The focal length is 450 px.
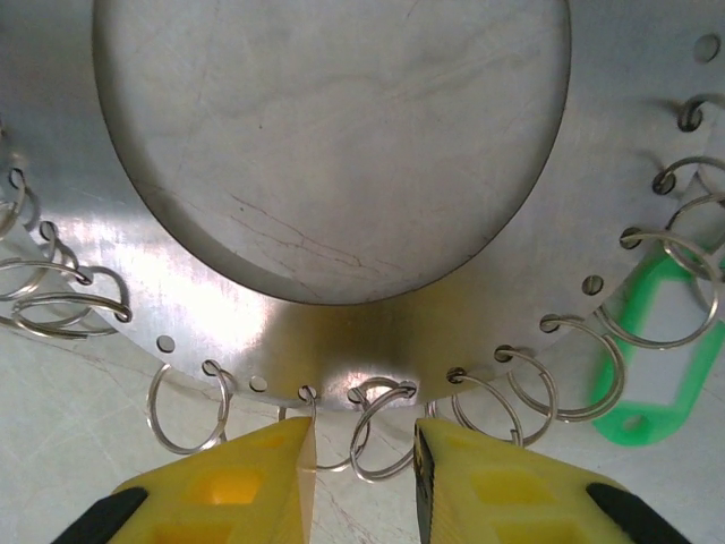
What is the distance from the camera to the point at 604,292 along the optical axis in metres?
0.09

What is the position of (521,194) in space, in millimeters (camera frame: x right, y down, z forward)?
(33, -16, 89)

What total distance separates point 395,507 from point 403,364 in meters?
0.05

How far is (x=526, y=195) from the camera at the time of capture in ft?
0.29

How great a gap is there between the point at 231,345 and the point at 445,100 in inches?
2.77

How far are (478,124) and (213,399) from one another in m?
0.09

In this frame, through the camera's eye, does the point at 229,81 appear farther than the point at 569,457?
No

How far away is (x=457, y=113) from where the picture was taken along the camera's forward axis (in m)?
0.08

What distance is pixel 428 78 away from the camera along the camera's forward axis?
8.2cm

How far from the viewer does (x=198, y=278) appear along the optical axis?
98 mm

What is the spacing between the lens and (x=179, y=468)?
69mm

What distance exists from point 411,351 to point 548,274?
0.03 metres

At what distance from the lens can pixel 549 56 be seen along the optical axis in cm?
7.9

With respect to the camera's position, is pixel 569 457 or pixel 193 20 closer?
pixel 193 20

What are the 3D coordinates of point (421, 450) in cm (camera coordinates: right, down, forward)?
(1.2, 3.2, 8.0)

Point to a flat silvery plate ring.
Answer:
(340,330)

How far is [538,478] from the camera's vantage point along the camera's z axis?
66 millimetres

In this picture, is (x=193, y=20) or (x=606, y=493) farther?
(x=193, y=20)
